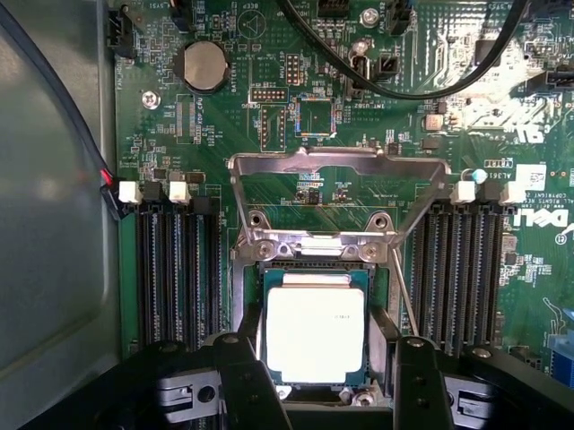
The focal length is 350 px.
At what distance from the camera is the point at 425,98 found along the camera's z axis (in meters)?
0.142

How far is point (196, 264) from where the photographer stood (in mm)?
160

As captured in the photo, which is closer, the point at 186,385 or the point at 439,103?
the point at 186,385

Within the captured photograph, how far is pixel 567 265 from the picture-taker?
0.160 meters

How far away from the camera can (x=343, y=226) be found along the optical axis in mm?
159

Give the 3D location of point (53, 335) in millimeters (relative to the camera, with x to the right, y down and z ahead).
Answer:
(-82, 41, 123)

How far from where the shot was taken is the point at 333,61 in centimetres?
13.1

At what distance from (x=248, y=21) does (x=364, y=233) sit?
0.343 ft

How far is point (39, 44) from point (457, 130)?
162mm

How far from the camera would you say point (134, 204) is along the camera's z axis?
14.6 cm

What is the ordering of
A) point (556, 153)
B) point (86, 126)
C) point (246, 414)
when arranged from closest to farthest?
1. point (246, 414)
2. point (86, 126)
3. point (556, 153)

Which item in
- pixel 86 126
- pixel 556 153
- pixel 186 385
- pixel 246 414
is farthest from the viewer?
pixel 556 153

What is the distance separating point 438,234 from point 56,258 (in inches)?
5.99

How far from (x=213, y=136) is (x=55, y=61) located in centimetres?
6.3

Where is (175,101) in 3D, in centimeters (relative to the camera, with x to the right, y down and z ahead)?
(-4.9, -5.2, 15.6)

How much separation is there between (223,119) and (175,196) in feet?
0.138

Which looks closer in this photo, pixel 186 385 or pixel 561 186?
pixel 186 385

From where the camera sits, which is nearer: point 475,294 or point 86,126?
point 86,126

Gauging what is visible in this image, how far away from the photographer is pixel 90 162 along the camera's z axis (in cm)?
14.4

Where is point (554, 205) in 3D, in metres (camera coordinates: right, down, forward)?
(0.121, -0.006, 0.157)

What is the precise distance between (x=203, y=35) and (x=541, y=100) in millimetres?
151

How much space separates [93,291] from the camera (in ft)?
0.485

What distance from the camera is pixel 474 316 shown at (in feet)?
0.524
